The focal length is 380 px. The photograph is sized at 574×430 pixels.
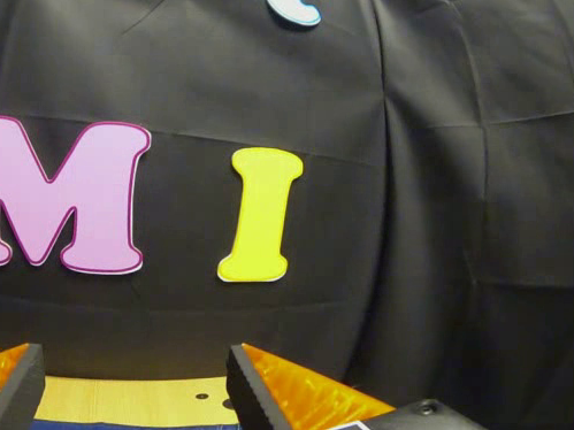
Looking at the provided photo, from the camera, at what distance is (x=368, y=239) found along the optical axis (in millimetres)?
979

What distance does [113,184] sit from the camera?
0.584 meters

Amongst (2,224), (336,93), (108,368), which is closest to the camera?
(2,224)

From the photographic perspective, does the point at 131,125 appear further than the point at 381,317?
No

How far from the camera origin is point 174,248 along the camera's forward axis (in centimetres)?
67.0

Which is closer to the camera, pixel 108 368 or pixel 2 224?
pixel 2 224

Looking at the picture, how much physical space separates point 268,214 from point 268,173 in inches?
3.80

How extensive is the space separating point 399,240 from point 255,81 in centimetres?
60.7

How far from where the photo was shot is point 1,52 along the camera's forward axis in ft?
1.466

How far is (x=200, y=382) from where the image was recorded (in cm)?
76.4

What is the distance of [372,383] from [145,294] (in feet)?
2.482

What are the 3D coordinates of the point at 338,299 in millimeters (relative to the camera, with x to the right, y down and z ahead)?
(147, 241, 934)

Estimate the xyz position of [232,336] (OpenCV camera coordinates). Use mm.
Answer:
(-101, 306, 783)

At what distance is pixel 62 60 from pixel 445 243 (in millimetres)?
1006

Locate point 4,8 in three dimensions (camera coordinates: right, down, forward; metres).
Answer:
(-0.489, -0.455, 0.435)

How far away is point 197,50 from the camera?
0.660 m

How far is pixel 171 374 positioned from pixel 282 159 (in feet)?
1.918

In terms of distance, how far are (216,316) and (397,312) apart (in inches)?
20.86

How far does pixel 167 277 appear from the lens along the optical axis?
2.207ft

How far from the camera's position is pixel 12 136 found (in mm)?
476

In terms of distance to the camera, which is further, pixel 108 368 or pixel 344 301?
pixel 344 301

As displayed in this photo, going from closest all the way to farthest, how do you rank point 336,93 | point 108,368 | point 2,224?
1. point 2,224
2. point 108,368
3. point 336,93

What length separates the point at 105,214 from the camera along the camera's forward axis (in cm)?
58.3
